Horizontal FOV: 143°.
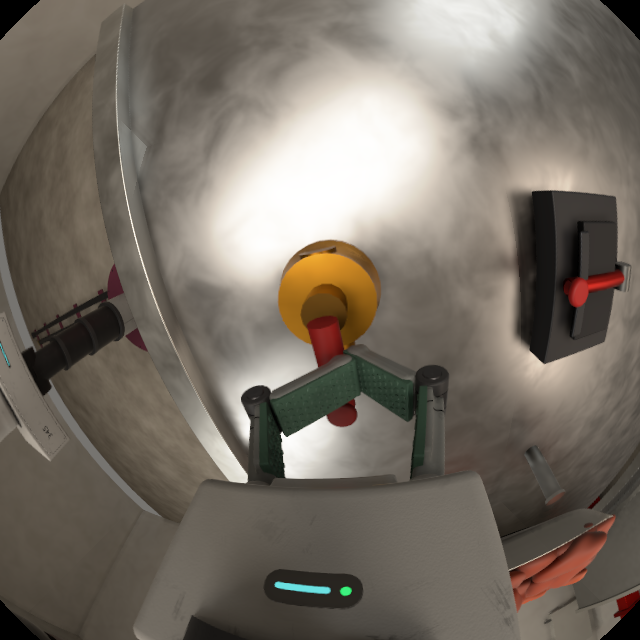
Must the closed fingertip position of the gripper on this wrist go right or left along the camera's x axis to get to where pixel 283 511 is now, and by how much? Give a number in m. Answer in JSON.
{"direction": "left", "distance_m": 0.027}

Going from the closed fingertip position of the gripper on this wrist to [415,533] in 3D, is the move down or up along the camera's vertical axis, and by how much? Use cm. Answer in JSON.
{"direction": "down", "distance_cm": 1.7}

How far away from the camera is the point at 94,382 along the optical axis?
1.616 meters

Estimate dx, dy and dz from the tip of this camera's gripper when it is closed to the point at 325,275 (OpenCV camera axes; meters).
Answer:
(-0.015, -0.055, 0.010)

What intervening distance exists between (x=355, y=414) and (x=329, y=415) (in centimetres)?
1.6

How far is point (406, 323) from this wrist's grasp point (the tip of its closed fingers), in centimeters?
8.2

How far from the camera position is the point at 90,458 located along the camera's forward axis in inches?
95.23

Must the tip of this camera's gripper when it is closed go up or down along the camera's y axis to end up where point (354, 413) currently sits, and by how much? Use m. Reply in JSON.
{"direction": "down", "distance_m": 0.033}

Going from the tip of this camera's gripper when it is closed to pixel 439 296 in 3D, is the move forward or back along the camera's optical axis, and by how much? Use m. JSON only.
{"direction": "forward", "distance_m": 0.043}

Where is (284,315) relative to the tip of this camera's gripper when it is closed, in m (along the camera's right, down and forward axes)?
(-0.043, -0.029, 0.024)

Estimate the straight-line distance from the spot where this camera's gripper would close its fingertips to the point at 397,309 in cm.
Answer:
7.8

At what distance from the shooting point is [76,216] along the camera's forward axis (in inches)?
41.31

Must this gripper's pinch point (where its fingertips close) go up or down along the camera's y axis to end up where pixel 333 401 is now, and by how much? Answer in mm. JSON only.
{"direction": "down", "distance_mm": 18}

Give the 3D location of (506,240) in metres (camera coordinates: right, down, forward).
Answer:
(0.160, -0.068, 0.171)

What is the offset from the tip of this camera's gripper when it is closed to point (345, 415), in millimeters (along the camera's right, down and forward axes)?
(-2, 34, -3)

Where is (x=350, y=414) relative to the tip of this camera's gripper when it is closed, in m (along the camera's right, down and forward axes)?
(0.001, 0.033, -0.004)

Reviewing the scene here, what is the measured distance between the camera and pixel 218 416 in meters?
0.272

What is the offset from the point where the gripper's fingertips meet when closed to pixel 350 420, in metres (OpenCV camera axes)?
(0.001, 0.038, -0.002)

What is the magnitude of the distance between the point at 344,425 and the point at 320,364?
47 millimetres

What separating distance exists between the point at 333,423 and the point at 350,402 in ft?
0.059
